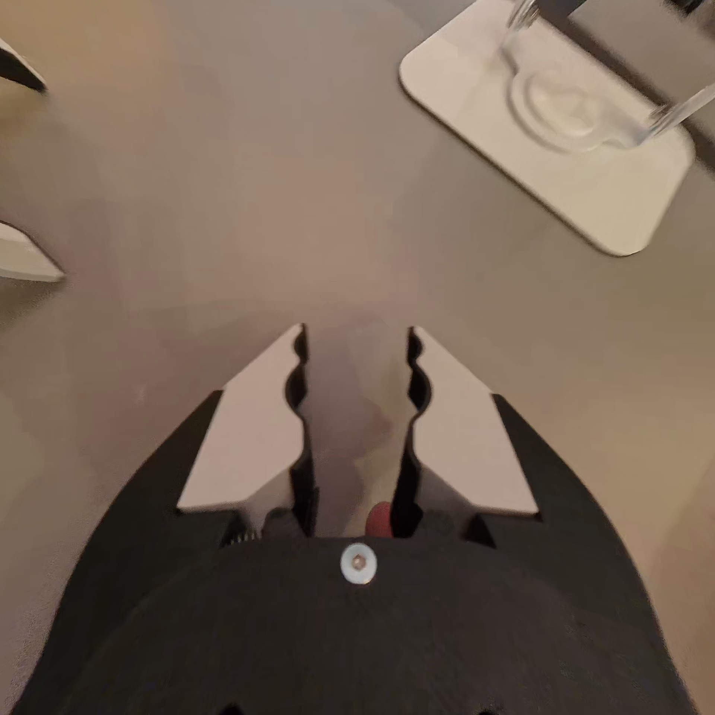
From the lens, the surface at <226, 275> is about 16.3 centimeters away.
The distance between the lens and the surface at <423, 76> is 22.4 centimeters.
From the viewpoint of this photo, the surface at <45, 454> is 12.8 centimeters away.
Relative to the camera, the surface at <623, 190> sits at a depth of 23.2 centimeters.
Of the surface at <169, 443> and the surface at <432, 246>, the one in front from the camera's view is the surface at <169, 443>.
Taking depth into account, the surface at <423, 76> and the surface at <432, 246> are 14.2 centimeters apart.
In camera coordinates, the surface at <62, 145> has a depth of 16.4 centimeters.
